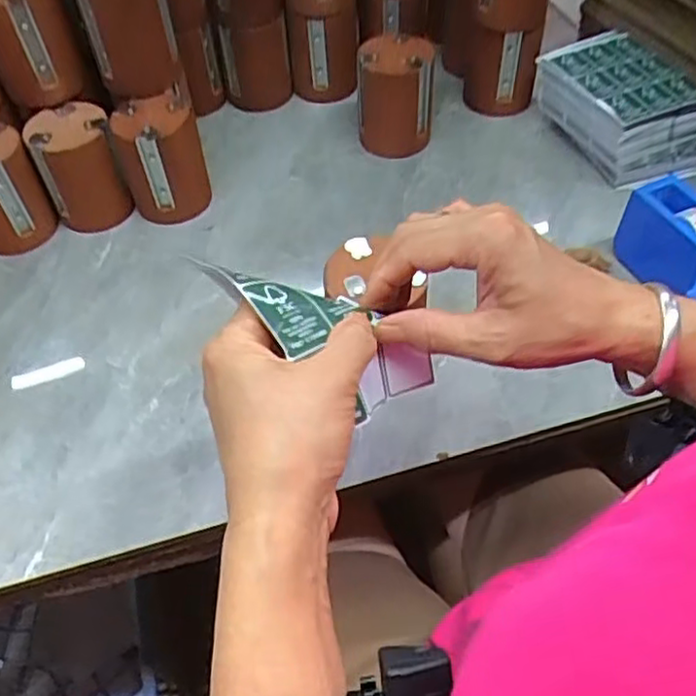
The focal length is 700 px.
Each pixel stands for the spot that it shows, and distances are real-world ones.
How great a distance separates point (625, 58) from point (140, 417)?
23.42 inches

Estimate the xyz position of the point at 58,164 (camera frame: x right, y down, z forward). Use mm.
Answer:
(-267, -169, 646)

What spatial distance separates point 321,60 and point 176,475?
1.578ft

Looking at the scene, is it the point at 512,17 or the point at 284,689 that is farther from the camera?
the point at 512,17

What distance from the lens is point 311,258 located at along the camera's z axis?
2.314 feet

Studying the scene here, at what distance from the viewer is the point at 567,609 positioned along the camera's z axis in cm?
26.3

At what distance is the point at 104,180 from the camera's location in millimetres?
668

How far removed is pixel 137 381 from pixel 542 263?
0.38 m

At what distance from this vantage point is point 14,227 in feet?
2.20

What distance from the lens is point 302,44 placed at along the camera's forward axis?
0.78 meters

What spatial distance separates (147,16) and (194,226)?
19.2cm

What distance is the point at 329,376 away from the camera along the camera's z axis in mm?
313

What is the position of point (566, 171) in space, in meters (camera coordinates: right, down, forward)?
(0.227, -0.183, 0.727)

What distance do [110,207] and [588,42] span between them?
1.721 feet

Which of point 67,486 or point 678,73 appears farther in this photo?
point 678,73

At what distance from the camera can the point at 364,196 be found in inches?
28.94

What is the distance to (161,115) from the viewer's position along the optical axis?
0.65 m

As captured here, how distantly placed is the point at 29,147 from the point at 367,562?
47.5 centimetres

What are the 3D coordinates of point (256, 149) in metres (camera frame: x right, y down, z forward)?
(-0.102, -0.222, 0.781)

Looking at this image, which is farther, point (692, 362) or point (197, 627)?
point (197, 627)

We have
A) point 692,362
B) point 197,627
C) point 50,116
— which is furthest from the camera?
point 197,627

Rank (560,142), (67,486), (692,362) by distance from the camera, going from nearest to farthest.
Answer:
1. (692,362)
2. (67,486)
3. (560,142)

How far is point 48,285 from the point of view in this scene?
66.7cm
